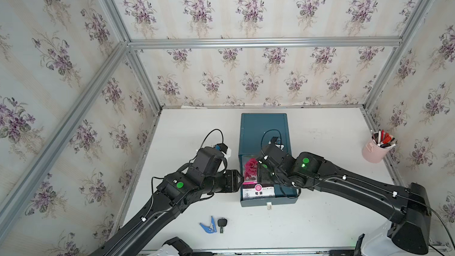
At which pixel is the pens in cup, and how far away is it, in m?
(383, 140), 0.965 m
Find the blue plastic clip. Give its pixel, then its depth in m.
(212, 229), 0.801 m
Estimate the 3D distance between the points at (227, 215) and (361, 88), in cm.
93.9
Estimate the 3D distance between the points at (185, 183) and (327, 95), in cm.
97.0
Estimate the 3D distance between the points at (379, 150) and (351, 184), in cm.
56.4
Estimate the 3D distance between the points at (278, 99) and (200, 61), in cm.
46.5
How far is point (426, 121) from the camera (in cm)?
87.5
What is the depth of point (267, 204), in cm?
71.0
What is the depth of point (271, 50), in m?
1.025
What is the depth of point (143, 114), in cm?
112.5
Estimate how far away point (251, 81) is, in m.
1.151
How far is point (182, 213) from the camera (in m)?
0.508
